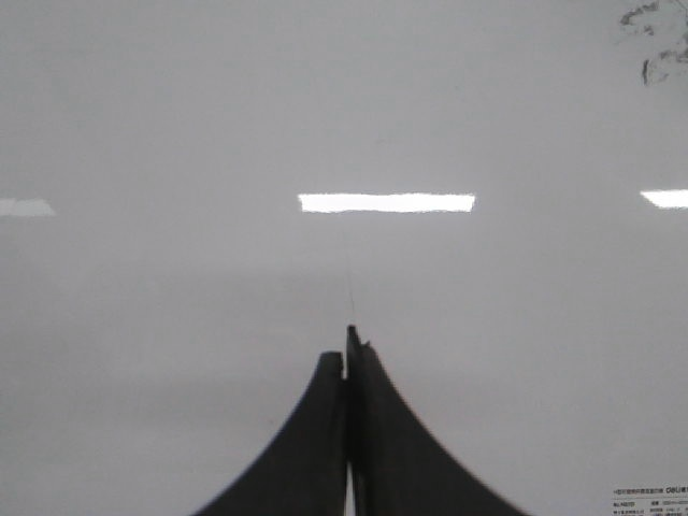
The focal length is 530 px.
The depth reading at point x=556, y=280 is 12 in.
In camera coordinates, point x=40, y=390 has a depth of 13 in.
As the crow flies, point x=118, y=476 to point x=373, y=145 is 10 in.
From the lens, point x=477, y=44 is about 13 in away.
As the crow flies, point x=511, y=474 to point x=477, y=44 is 10 in.
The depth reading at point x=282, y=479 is 3 in.
